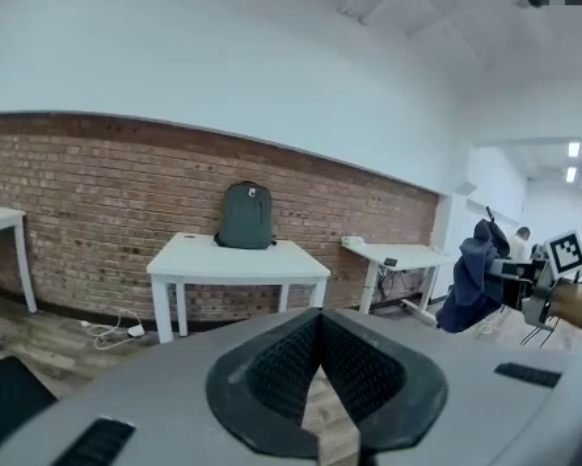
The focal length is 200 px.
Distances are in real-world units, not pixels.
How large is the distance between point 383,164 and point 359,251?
2.471ft

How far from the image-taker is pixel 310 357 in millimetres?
100

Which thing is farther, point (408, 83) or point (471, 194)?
point (471, 194)

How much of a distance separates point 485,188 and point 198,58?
12.537 ft

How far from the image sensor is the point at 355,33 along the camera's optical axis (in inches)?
43.98

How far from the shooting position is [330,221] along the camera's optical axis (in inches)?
61.53

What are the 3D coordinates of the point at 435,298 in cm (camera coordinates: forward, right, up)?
(224.2, 194.6, -94.9)

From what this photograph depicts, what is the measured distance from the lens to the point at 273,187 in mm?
1355

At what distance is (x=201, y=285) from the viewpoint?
132.4 cm

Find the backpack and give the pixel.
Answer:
[244, 217]

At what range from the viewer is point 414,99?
144.5 centimetres

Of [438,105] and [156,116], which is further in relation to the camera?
[438,105]

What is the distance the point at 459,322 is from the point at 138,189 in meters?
1.555

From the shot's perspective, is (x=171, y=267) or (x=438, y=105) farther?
(x=438, y=105)

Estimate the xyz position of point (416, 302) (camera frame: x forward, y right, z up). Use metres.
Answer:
(2.116, 1.523, -0.900)

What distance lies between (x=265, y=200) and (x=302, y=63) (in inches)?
38.90

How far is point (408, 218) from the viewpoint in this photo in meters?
1.884

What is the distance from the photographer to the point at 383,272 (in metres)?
1.880
